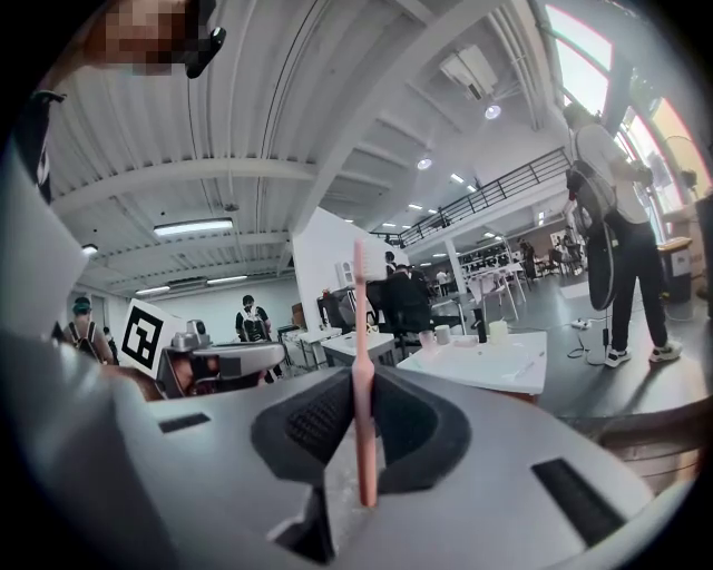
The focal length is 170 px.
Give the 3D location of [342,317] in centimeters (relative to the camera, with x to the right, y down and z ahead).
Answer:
(-31.5, 50.7, 241.5)

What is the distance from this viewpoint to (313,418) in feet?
0.21

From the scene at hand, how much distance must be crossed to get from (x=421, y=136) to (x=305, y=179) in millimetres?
5628

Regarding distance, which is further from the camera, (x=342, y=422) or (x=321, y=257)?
(x=321, y=257)

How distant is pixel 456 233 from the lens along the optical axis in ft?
19.02

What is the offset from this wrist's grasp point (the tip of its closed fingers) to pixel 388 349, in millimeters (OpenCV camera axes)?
(202, 479, 1192)

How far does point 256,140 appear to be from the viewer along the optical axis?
123.5 centimetres

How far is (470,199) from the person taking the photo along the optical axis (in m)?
5.24

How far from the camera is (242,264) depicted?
159.82 inches

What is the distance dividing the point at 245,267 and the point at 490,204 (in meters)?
8.05

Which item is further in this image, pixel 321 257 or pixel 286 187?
pixel 321 257

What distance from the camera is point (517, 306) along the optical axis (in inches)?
92.53

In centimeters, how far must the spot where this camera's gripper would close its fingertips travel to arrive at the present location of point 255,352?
12.9

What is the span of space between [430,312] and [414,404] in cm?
135.9

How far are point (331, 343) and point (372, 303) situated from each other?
731 millimetres

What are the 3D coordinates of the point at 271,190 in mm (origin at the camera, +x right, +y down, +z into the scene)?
(-1338, -1334, 2063)

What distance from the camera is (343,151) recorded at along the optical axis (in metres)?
1.48

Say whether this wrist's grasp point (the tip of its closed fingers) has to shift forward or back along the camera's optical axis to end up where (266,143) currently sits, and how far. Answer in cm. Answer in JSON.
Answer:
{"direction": "forward", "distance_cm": 118.6}

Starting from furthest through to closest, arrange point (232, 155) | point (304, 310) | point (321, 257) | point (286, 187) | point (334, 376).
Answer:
point (321, 257), point (304, 310), point (286, 187), point (232, 155), point (334, 376)

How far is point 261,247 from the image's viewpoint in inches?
146.12

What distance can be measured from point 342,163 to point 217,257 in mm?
3901

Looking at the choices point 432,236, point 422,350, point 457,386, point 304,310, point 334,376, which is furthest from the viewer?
point 432,236

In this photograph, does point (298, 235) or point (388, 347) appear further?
point (298, 235)

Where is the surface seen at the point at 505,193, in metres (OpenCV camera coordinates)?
(4.572, -2.930, 4.097)

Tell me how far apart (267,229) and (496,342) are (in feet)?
12.41

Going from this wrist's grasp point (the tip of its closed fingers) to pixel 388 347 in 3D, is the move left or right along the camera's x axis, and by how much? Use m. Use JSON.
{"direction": "right", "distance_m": 0.202}

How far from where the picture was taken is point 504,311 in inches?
94.72
